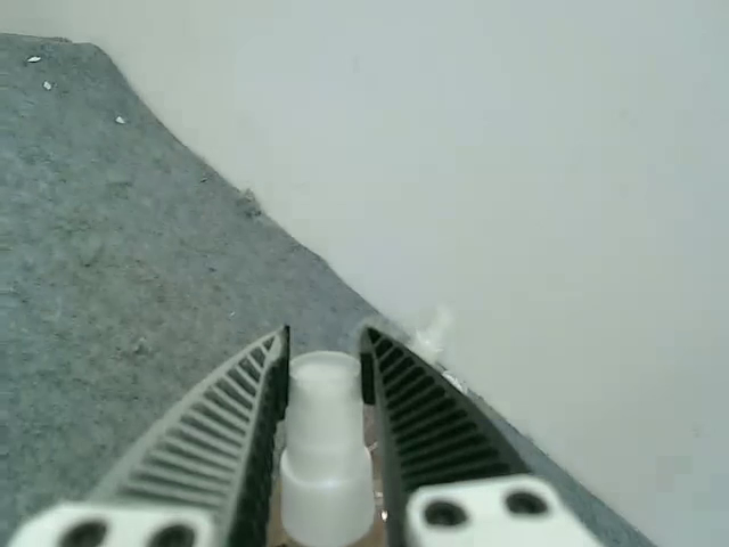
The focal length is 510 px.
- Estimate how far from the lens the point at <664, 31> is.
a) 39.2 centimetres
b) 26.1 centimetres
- a
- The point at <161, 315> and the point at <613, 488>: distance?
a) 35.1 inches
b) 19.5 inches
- b
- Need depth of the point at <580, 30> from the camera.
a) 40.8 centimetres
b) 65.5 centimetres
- a
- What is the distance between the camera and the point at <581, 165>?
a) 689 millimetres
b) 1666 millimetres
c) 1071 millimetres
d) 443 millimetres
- d
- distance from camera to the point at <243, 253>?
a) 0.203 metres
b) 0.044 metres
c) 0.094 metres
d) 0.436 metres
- d
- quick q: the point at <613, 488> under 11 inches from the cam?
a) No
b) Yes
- a
